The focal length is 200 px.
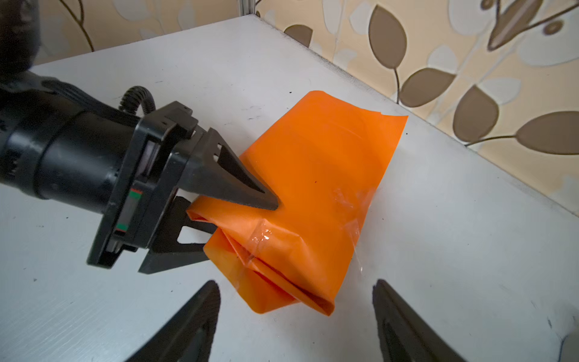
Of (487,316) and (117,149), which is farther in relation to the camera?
(487,316)

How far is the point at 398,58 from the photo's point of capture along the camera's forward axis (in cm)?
42.7

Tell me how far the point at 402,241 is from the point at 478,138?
0.300m

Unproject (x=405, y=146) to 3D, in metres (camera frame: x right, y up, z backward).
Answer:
(0.197, 0.051, -0.367)

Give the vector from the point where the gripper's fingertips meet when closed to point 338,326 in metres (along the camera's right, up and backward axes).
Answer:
(0.043, -0.091, -0.110)

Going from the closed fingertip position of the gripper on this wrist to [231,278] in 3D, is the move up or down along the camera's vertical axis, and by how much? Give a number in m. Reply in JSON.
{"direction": "down", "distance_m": 0.024}

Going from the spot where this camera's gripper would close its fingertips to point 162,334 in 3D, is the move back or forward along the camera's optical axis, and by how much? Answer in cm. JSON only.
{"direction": "back", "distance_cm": 3.2}

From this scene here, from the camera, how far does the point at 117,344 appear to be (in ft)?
0.571

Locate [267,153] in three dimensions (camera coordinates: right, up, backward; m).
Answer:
(-0.029, 0.022, -0.206)

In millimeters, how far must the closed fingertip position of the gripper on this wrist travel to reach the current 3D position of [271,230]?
71

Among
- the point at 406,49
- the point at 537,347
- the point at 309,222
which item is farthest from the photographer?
the point at 406,49

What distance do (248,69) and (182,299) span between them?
39.8 centimetres

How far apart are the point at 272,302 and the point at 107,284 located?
0.551 ft

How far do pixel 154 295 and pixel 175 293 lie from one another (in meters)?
0.019

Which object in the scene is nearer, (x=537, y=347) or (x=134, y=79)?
(x=537, y=347)

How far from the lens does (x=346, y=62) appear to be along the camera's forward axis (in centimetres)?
50.6

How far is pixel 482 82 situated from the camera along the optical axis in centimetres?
35.7

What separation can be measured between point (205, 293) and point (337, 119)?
0.219 m

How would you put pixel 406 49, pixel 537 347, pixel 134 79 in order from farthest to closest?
pixel 406 49
pixel 134 79
pixel 537 347

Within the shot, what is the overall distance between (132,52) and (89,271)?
1.292 ft

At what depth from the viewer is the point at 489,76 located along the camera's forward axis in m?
0.347

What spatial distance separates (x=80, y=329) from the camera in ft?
0.578

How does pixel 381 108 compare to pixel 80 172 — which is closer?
pixel 80 172

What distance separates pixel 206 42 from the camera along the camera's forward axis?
46.0 cm

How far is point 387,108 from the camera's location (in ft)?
1.399

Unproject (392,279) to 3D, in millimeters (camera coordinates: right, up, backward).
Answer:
(111, -113, -236)

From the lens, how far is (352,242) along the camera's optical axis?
0.174 metres
